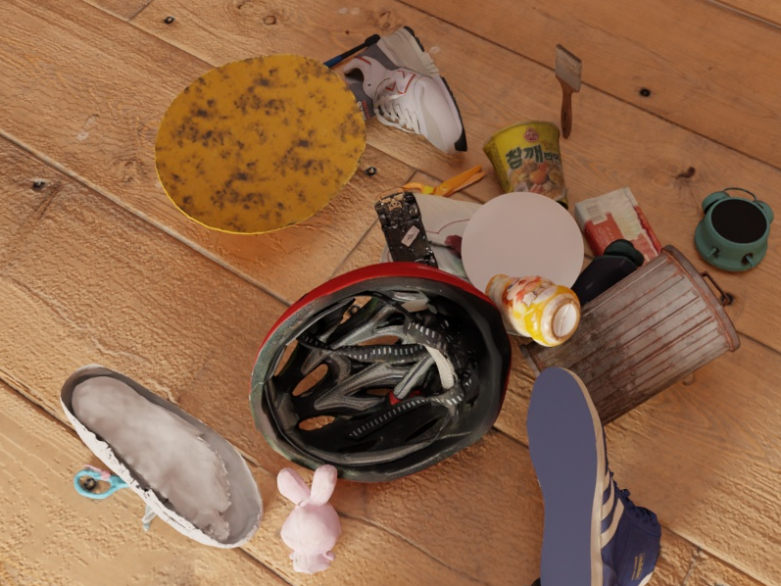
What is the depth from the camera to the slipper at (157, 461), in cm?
92.8
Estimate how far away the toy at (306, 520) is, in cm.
90.9
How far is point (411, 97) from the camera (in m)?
1.153
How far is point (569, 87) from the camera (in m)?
1.149
